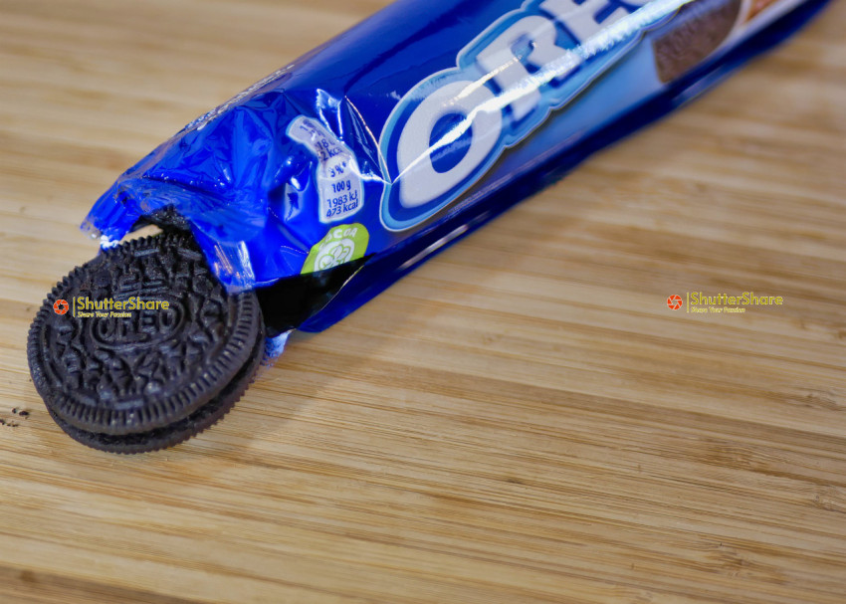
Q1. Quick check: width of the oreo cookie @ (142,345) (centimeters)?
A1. 4.4 centimeters.

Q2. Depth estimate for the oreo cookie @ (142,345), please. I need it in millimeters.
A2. 210 millimeters.

